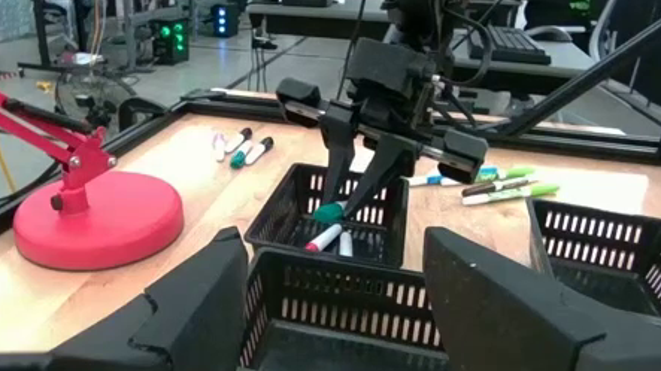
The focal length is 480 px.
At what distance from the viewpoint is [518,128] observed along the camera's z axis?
722 millimetres

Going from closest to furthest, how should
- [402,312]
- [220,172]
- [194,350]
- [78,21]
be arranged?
1. [194,350]
2. [402,312]
3. [220,172]
4. [78,21]

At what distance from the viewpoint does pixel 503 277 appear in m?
0.081

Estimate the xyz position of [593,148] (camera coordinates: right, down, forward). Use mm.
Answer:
(368, -54, 712)

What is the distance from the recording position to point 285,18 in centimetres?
109.5

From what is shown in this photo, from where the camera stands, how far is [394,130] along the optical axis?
1.324 ft

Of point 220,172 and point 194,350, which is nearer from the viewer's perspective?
point 194,350

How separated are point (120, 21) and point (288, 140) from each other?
10.828 feet

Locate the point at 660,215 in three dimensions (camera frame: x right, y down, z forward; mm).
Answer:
(360, 32, 563)

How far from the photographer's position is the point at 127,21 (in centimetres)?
337.7

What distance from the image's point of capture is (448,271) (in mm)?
95

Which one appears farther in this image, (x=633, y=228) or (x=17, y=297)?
(x=633, y=228)

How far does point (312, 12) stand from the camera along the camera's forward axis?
1076 mm

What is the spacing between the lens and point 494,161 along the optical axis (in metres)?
0.678

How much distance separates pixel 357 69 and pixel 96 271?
0.867ft

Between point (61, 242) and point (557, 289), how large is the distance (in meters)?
0.392

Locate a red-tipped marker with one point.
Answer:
(321, 242)

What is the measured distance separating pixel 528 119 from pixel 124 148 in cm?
56.1
